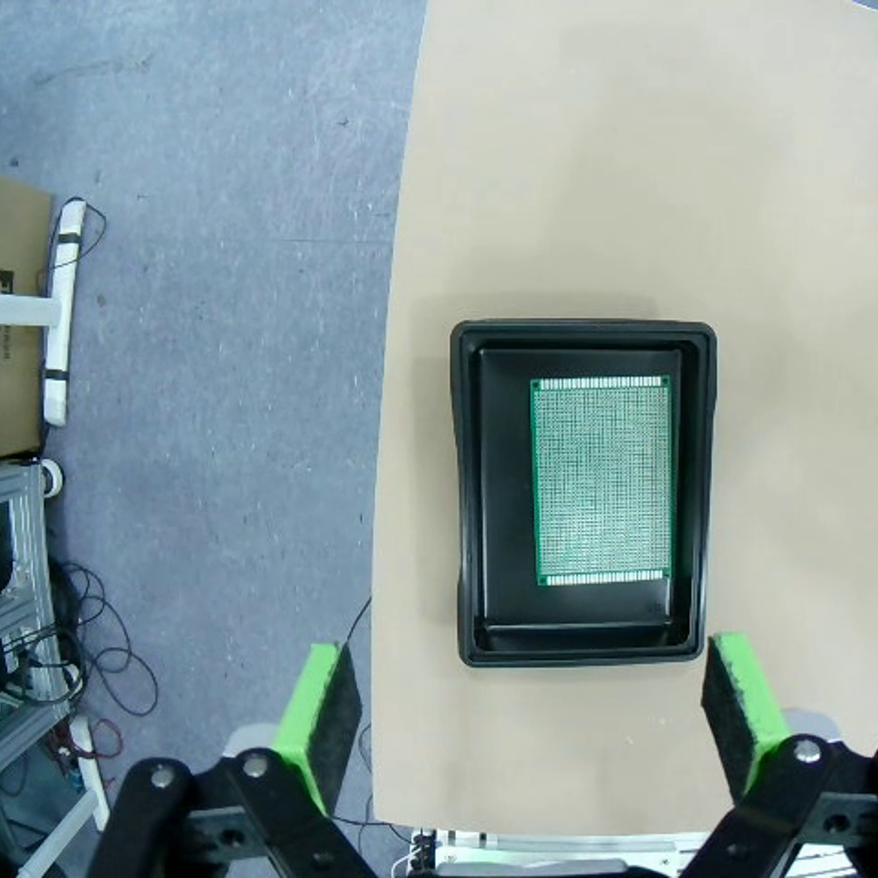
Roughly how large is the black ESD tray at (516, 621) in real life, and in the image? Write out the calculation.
Physical span ≈ 18.9 cm
Edge pixels: (582, 321), (582, 664)
Span in pixels = 664 − 321 = 343 px
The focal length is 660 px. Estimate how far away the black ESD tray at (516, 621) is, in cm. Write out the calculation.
Depth = focal length × physical span / span in pixels = 660 × 18.9 / 343 = 36.4 cm
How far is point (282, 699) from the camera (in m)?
1.306
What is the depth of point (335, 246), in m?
1.181
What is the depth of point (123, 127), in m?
1.121
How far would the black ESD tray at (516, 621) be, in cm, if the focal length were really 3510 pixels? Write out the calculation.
Depth = focal length × physical span / span in pixels = 3510 × 18.9 / 343 = 193.4 cm
